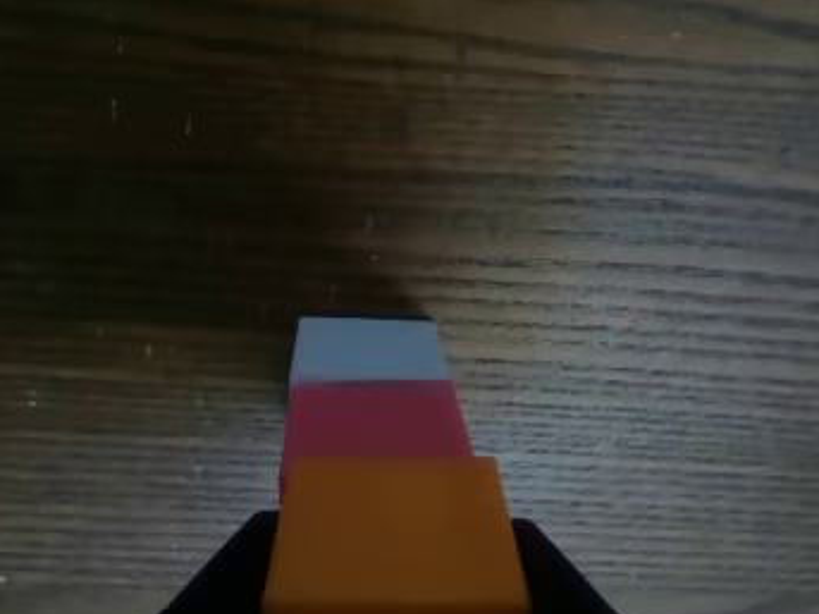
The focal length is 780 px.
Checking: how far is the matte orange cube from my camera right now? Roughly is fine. roughly 7 centimetres
